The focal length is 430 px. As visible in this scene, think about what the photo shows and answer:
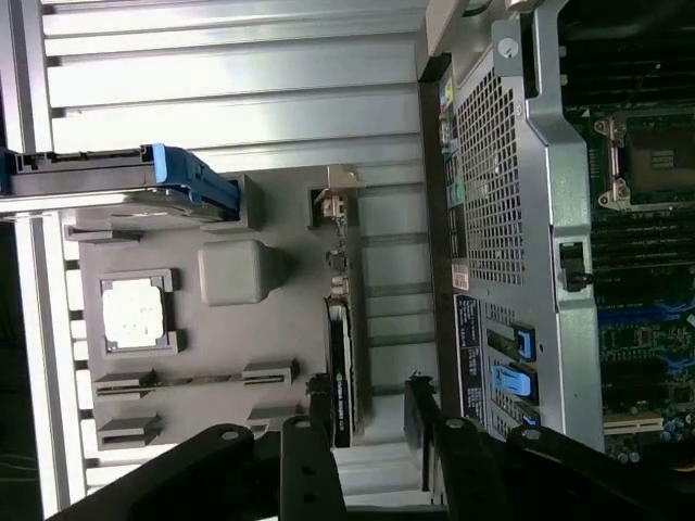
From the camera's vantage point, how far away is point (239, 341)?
332mm

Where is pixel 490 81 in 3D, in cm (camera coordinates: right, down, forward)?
(7.4, -9.5, 21.9)

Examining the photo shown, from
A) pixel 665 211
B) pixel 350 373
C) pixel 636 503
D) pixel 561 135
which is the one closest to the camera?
pixel 636 503

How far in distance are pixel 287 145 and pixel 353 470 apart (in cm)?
26.4

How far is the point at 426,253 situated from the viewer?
338 millimetres

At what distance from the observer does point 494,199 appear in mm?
231

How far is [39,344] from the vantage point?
0.34 metres

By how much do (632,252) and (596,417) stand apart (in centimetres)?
20.1

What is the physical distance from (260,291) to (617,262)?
0.28 m

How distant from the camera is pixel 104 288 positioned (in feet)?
1.04

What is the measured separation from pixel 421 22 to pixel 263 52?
126 mm

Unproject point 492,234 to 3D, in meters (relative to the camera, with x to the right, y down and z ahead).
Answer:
(0.081, -0.017, 0.237)

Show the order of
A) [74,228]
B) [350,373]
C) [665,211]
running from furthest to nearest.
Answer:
1. [665,211]
2. [74,228]
3. [350,373]

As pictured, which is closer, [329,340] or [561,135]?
[561,135]

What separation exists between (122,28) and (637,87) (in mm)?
400

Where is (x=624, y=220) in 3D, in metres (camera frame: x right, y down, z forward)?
(0.211, -0.034, 0.321)

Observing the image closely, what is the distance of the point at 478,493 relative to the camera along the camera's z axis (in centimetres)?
7.7

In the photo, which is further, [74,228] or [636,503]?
[74,228]

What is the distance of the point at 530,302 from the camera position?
0.20 m

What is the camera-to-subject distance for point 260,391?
33.1cm

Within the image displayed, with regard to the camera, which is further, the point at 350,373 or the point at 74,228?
the point at 74,228

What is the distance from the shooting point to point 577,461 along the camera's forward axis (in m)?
0.09
